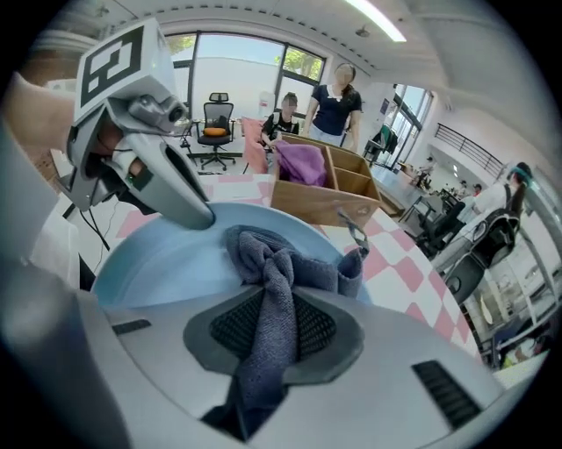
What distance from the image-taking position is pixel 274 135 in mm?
1310

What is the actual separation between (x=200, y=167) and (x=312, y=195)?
2418 millimetres

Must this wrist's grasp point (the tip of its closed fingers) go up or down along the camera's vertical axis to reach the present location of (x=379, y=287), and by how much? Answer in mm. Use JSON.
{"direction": "down", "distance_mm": 45}

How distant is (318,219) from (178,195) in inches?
7.89

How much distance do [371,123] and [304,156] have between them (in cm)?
420.1

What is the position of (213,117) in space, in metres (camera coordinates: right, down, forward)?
(-1.087, -1.746, 1.754)

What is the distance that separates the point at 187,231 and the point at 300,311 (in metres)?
0.13

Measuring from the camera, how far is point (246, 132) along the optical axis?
1476 millimetres

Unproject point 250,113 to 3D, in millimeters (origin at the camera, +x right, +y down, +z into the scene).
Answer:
(-556, -2139, 2184)

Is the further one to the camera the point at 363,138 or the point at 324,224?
the point at 363,138

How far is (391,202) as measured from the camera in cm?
203.4

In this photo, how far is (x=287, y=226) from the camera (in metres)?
0.13

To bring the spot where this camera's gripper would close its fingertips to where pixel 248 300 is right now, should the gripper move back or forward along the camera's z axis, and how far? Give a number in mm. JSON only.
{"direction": "back", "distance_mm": 28}

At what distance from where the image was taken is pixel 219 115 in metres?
1.76

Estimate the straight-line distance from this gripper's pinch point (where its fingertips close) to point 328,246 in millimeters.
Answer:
61

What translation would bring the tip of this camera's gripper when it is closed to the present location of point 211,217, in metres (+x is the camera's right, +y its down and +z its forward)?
(-0.058, -0.057, 0.013)

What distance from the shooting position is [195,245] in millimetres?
126

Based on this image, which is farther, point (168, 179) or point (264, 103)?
point (264, 103)

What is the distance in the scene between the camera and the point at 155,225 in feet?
0.34

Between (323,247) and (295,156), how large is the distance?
0.411 ft

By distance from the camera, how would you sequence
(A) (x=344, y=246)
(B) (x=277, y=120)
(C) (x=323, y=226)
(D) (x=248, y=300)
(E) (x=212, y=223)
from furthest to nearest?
(B) (x=277, y=120)
(C) (x=323, y=226)
(A) (x=344, y=246)
(E) (x=212, y=223)
(D) (x=248, y=300)

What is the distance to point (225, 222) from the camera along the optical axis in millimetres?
130

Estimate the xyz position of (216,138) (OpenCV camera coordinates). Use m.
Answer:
(-0.998, -1.332, 1.813)

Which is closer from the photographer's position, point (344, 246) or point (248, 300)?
point (248, 300)

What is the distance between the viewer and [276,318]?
0.08 meters

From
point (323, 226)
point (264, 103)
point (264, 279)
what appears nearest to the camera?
point (264, 279)

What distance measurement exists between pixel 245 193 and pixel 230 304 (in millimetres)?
227
